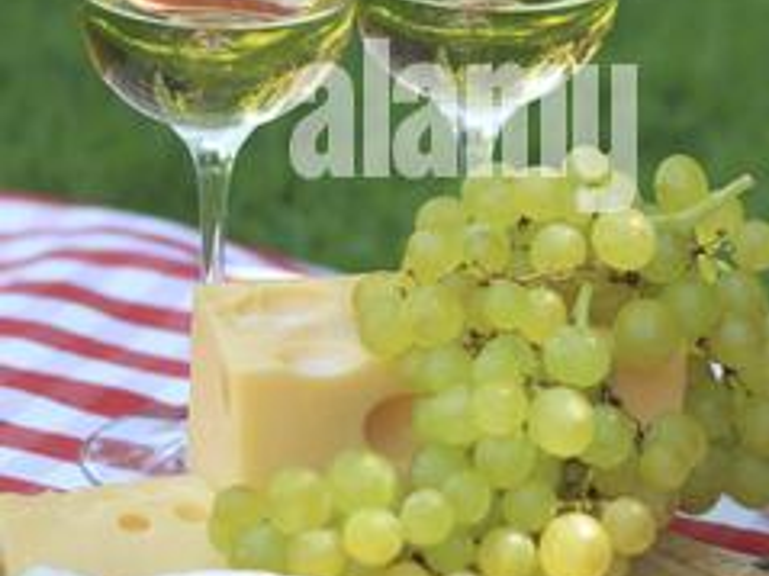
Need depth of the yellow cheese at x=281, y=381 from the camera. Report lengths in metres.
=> roughly 1.197 metres
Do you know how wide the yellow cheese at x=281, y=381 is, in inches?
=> roughly 2.5 inches
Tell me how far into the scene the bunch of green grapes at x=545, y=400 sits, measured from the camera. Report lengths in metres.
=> roughly 1.173 metres
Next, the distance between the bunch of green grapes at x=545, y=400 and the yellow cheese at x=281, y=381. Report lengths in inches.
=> roughly 2.8 inches
